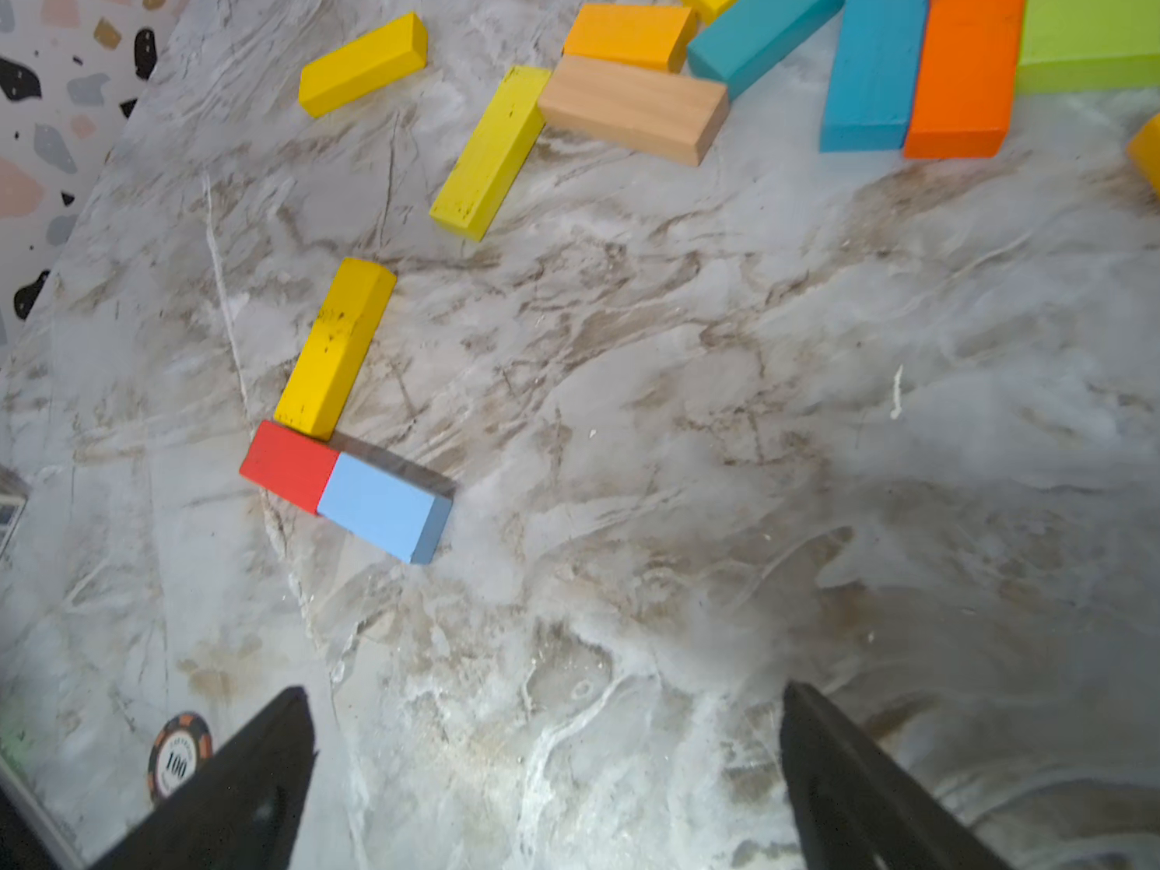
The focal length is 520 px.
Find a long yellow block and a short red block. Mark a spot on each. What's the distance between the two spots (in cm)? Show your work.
Long yellow block: at (334, 352), depth ≈ 26.9 cm
Short red block: at (288, 462), depth ≈ 25.9 cm
Gap in the image plane ≈ 5.5 cm
Depth gap = 26.9 - 25.9 = 1.0 cm
Distance = sqrt(gap in the image plane^2 + depth gap^2) = sqrt(5.5^2 + 1.0^2) = 5.6 cm
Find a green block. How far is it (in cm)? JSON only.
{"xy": [1112, 37], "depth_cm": 17.4}
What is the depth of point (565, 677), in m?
0.20
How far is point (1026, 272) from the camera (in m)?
0.18
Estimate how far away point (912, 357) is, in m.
0.18
